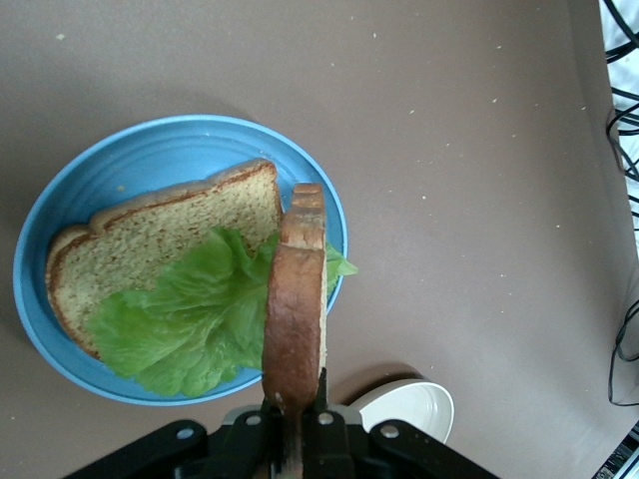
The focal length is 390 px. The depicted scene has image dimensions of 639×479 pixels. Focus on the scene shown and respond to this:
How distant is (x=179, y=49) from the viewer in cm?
21.3

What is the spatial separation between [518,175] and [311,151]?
239 millimetres

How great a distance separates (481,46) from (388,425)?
0.309 m

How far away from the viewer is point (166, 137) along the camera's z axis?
21.3cm

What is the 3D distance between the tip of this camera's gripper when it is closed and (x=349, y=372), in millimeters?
236

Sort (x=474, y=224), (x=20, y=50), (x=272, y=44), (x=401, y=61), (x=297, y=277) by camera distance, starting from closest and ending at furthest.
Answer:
(x=297, y=277) < (x=20, y=50) < (x=272, y=44) < (x=401, y=61) < (x=474, y=224)

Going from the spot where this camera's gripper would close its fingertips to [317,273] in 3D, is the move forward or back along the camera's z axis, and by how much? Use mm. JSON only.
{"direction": "back", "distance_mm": 32}

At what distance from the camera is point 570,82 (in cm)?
37.5

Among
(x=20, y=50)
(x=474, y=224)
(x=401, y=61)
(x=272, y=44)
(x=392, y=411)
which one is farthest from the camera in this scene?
(x=392, y=411)

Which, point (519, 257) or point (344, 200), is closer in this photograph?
point (344, 200)

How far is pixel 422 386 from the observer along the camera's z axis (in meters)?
0.423

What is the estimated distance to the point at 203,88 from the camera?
22.7 cm

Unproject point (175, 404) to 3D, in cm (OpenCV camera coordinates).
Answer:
(-10.6, 11.6, 27.7)

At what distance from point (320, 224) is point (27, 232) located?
151mm

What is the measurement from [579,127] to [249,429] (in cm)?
45.5

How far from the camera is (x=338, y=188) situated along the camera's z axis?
297 mm

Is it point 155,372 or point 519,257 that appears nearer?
point 155,372

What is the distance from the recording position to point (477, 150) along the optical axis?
0.352 metres

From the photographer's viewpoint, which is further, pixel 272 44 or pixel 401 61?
pixel 401 61

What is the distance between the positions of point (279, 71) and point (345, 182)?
0.310 feet

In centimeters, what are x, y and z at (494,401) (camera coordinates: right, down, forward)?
(25.3, 23.3, 56.6)

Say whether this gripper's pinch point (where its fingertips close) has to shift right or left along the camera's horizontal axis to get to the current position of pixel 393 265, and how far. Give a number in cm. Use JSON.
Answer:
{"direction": "right", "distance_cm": 7.6}

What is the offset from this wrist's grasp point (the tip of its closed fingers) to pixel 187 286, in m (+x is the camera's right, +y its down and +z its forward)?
(-0.071, -0.036, 0.069)

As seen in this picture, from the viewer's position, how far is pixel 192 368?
0.260 m

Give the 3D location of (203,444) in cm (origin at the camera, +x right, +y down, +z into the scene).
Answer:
(-3.4, 5.8, 11.0)

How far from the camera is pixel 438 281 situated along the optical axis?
398 millimetres

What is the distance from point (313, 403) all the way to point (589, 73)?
0.433 metres
